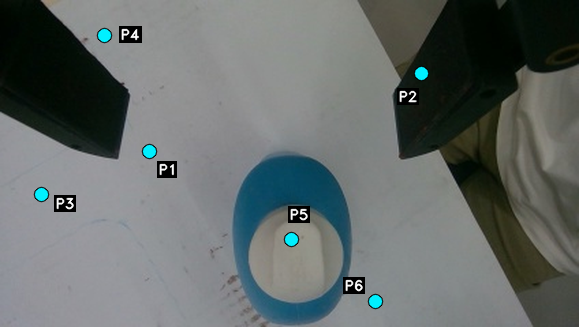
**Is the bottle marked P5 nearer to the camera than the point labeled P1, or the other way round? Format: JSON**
{"value": "bottle marked P5"}

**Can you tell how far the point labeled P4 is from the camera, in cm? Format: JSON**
{"value_cm": 27.9}

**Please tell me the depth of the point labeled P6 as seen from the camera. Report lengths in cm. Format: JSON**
{"value_cm": 29.8}

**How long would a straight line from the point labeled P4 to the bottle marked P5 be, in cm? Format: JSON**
{"value_cm": 29.6}

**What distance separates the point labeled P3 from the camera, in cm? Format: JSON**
{"value_cm": 28.2}

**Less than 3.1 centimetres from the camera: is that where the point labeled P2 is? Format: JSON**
{"value": false}

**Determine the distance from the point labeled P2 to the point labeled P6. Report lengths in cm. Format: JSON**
{"value_cm": 27.8}

